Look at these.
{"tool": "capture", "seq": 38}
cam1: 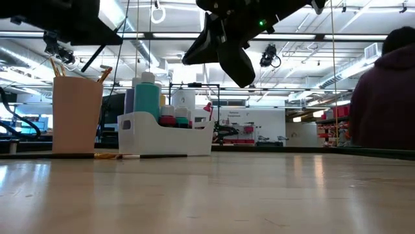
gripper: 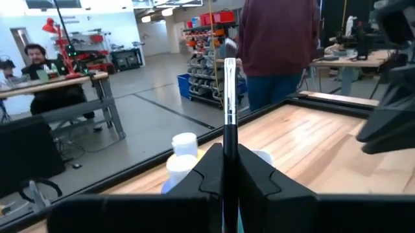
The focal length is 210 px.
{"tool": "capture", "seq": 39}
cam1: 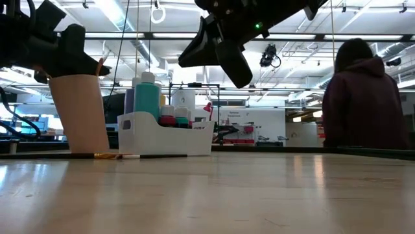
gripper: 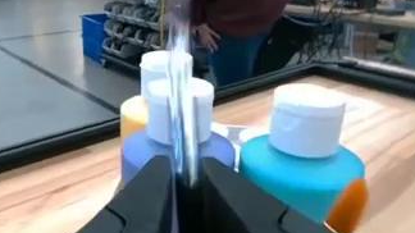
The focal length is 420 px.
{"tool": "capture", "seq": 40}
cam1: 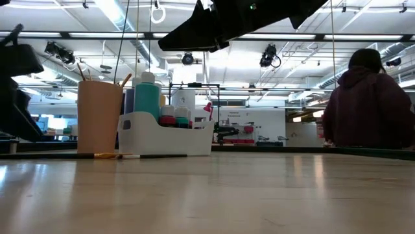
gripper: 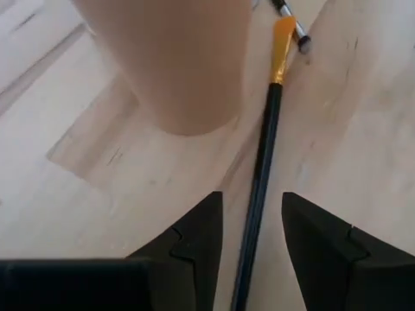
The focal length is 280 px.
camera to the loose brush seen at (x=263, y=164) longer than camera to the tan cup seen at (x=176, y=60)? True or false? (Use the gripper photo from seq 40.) true
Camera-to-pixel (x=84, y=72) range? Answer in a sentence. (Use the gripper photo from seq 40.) Pixel (x=84, y=72) has a depth from the camera of 18 cm.
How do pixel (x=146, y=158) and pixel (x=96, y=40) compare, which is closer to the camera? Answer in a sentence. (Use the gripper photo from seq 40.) Between pixel (x=96, y=40) and pixel (x=146, y=158), the nearer to the camera turns out to be pixel (x=146, y=158).
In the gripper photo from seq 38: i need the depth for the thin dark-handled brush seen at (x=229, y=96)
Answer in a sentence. The distance between the camera and the thin dark-handled brush seen at (x=229, y=96) comes out to 10 cm.
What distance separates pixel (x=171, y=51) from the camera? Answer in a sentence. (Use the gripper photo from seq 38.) The camera is separated from pixel (x=171, y=51) by 566 cm.
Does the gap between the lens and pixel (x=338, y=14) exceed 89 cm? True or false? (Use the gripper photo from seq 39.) true
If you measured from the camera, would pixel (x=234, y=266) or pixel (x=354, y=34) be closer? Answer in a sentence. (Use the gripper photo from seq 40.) Measured from the camera, the closer of pixel (x=234, y=266) and pixel (x=354, y=34) is pixel (x=234, y=266).
